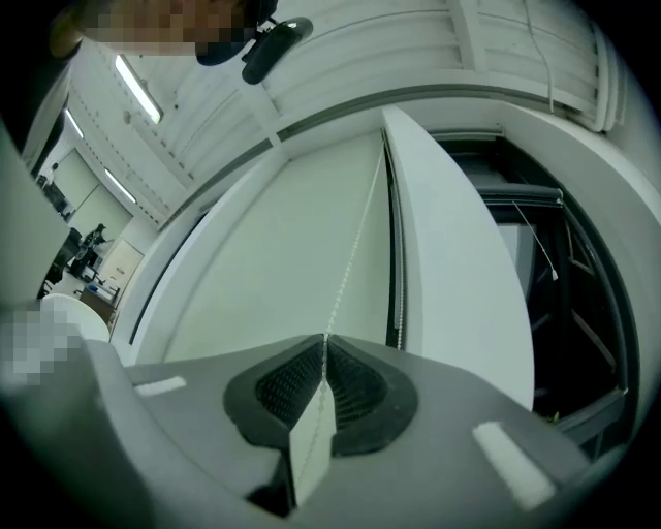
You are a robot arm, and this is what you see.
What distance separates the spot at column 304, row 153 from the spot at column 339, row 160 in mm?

That's roughly 482 mm.

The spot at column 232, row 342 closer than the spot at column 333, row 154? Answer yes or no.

Yes

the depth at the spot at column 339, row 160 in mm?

It's about 674 mm away.

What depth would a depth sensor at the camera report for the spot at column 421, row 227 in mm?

141 mm, roughly.

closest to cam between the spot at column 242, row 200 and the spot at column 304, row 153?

The spot at column 242, row 200 is nearer the lens.

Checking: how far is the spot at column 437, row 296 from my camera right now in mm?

The depth is 104 mm.

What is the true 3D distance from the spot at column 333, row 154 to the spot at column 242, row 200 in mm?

Close to 550 mm.

